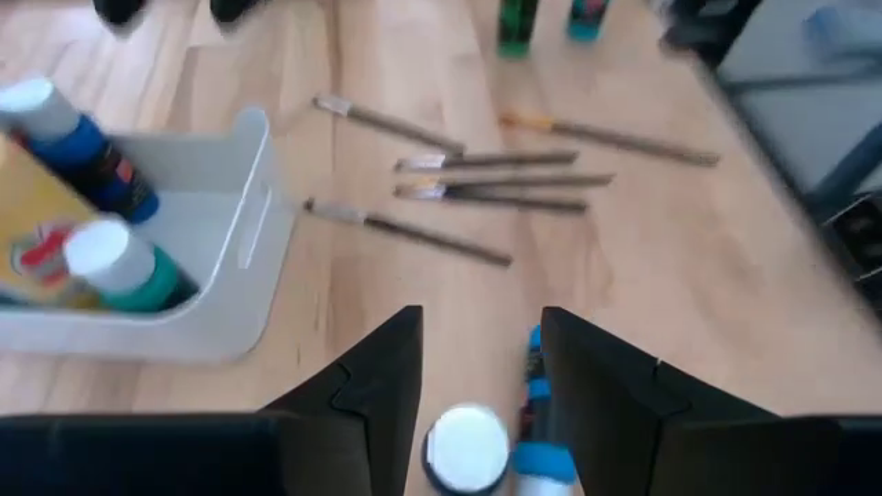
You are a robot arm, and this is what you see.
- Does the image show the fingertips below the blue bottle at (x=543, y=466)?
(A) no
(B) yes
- (A) no
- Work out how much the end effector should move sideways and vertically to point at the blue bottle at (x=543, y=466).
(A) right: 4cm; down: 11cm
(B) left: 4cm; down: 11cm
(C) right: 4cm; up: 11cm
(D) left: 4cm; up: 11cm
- (A) right: 4cm; down: 11cm
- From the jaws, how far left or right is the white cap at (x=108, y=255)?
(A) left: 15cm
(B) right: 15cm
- (A) left: 15cm
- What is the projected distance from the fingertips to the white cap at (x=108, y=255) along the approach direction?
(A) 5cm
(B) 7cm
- (B) 7cm
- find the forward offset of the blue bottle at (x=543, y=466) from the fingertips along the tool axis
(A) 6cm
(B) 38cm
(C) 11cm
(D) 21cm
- (A) 6cm
